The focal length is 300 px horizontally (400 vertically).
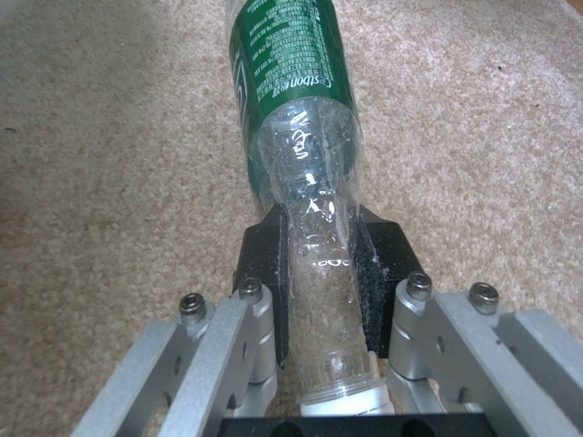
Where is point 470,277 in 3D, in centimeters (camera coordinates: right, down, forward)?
(10.7, 2.7, 17.4)

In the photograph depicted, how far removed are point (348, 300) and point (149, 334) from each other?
6.1 centimetres

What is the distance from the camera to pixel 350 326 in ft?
0.322

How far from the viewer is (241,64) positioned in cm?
12.8

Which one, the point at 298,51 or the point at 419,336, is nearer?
the point at 419,336

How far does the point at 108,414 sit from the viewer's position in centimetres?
5.6

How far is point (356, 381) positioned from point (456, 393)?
0.109 ft

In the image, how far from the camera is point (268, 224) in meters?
0.108

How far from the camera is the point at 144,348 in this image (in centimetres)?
6.9

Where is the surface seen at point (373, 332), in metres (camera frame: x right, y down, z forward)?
(0.026, 0.028, 0.094)

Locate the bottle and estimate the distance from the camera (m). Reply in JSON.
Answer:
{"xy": [298, 108], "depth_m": 0.115}

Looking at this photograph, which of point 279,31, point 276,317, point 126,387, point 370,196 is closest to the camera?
point 126,387

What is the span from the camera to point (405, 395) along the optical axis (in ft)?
0.284

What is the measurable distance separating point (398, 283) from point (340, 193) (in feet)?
0.115

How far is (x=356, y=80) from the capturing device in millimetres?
236

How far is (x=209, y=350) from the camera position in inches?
2.53

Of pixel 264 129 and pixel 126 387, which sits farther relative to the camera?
pixel 264 129

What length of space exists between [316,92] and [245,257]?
5.6 cm
